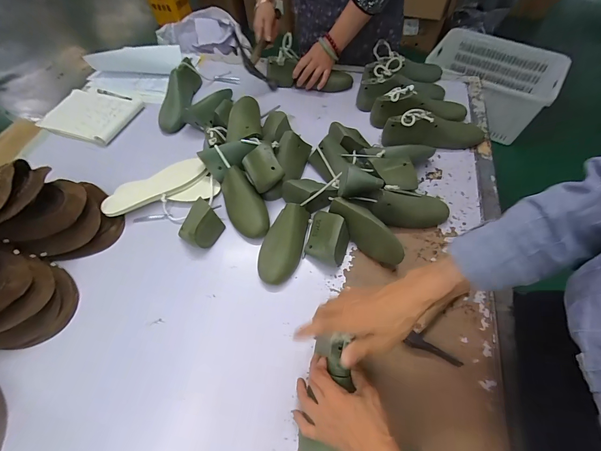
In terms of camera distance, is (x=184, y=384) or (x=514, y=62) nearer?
(x=184, y=384)

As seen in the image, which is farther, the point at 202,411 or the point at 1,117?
the point at 1,117

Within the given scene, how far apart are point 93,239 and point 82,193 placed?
97 mm

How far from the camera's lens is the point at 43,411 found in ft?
1.597

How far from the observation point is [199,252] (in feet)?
2.029

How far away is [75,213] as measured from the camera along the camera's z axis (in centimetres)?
59.3

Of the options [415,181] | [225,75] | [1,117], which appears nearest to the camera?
[415,181]

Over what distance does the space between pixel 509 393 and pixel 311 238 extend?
408 millimetres

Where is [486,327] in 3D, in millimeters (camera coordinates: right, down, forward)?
(316, 173, 509)

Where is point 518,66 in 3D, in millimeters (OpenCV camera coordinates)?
(1314, -959, 1811)

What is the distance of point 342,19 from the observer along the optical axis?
2.519 ft

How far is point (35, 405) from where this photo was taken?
48.8 cm

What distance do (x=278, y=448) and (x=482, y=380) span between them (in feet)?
1.084

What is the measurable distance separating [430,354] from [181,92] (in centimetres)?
82.1

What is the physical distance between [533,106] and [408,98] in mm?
1383

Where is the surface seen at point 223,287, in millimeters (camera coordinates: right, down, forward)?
(-146, 117, 568)

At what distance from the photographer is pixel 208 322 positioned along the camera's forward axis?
0.531m

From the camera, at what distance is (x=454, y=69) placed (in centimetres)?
177.2

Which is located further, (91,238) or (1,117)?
(1,117)

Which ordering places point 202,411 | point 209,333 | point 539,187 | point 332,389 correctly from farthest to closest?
1. point 539,187
2. point 209,333
3. point 202,411
4. point 332,389

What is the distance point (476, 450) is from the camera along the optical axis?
42.1 cm

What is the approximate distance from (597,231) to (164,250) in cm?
67.3

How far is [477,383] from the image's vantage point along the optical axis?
0.469 meters
